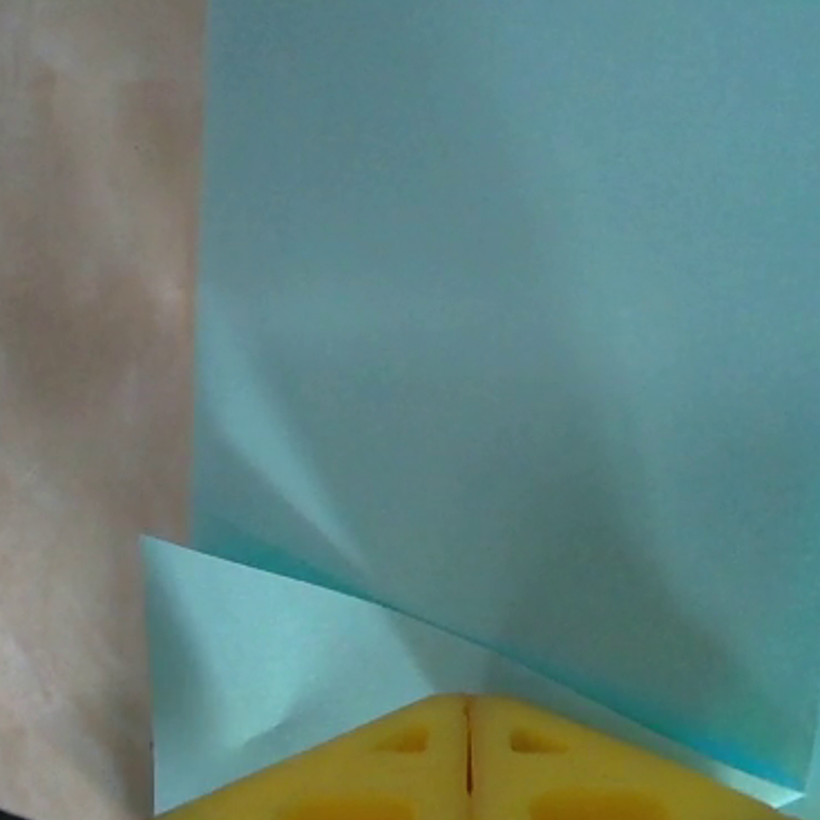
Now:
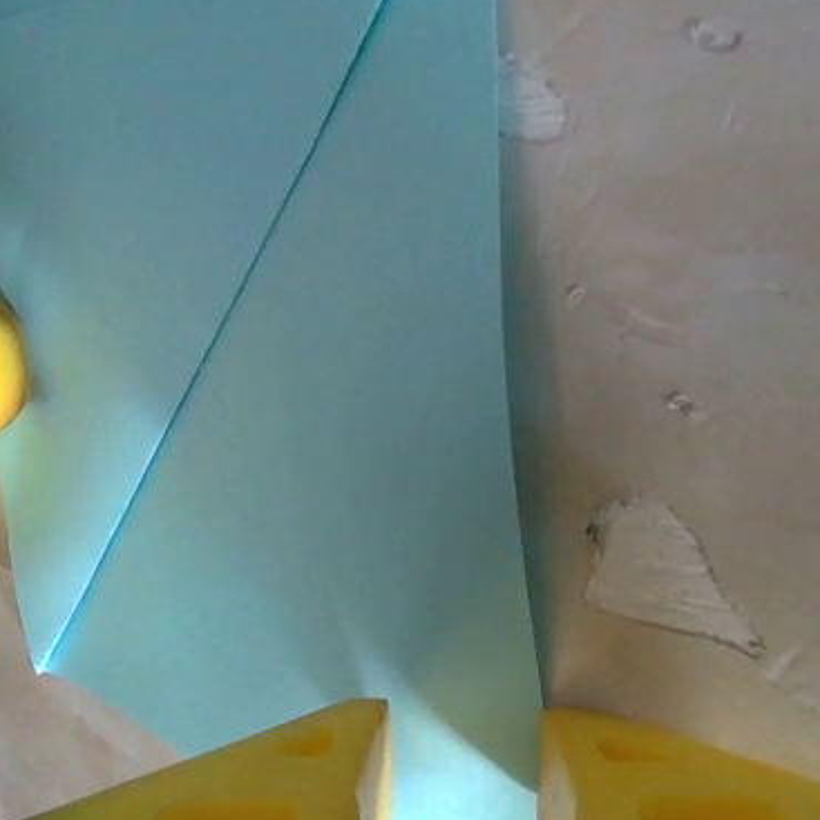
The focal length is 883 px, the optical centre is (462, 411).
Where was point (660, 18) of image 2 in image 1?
out of view
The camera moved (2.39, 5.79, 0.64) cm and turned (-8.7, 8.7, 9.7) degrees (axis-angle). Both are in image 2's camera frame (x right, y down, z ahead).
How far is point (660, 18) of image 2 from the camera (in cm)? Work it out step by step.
In image 1: out of view, so can't triangulate
Depth by eye ≈ 6.6 cm
